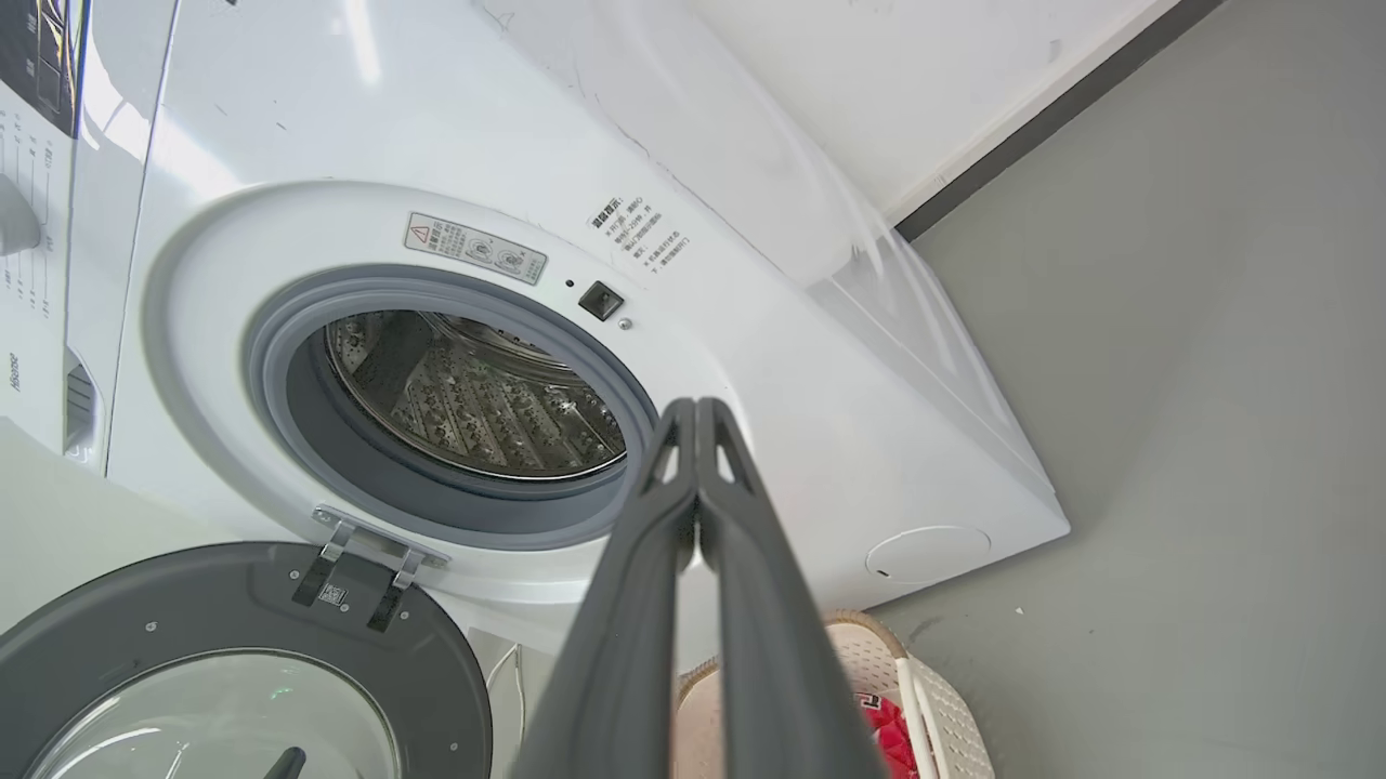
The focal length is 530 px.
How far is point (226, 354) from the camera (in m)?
0.398
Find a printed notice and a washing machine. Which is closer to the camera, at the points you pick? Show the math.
Printed notice: at (628, 220), depth ≈ 28.8 cm
Washing machine: at (416, 230), depth ≈ 31.8 cm
Depths: 28.8 < 31.8
Closer: printed notice
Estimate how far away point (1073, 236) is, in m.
0.672
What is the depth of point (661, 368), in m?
0.385
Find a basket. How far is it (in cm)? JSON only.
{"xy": [940, 734], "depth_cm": 38.0}
